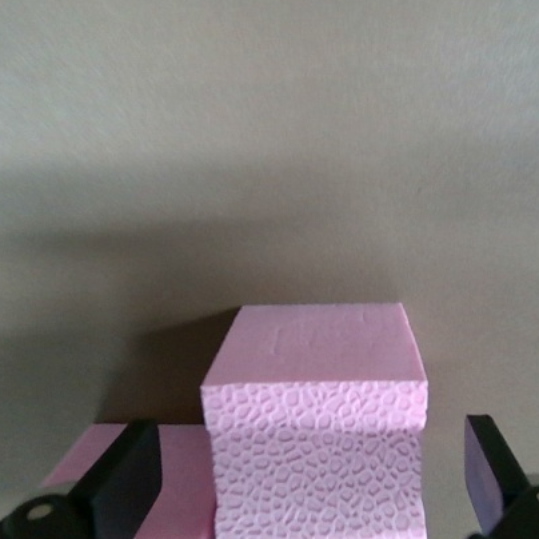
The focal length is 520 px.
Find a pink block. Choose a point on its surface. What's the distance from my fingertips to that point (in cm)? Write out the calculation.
Where the fingertips would meet: pixel (313, 426), depth ≈ 16.4 cm
Pink block: pixel (315, 388), depth ≈ 13.2 cm
Ahead = object depth − fingertip depth = 13.2 − 16.4 = -3.2 cm
Right of the fingertips ≈ 0.3 cm
Down from the fingertips ≈ -2.1 cm
Total distance = √(ahead² + right² + down²) = √((-3.2)² + 0.3² + (-2.1)²) = 3.8 cm
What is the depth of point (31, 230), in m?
0.189
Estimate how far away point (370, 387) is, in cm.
13.2
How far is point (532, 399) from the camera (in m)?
0.203
